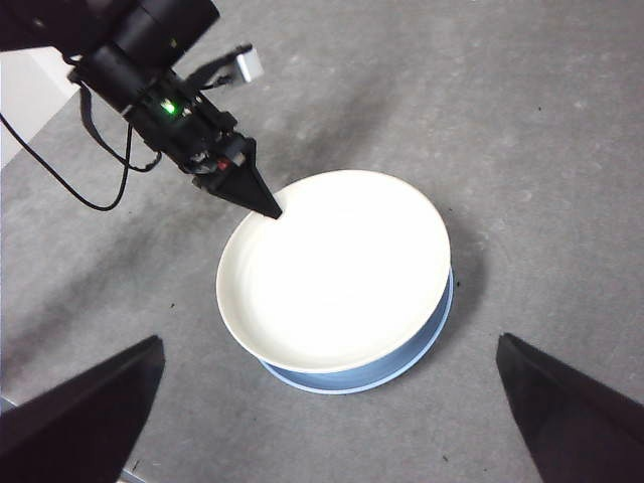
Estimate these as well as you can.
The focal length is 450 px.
Operator: Are the gripper fingertips closer than 100mm to the blue plate located at (424, 346)? Answer in JSON.
Robot: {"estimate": false}
Operator: how much further does the gripper need to advance to be level with the white plate located at (337, 267)
Answer in mm. Answer in JSON.
Robot: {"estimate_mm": 273}
Operator: How much left-right adjustment before the fingers are lined up with the white plate located at (337, 267), in mm? Answer in JSON. Use signs: + is right.
Robot: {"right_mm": 7}
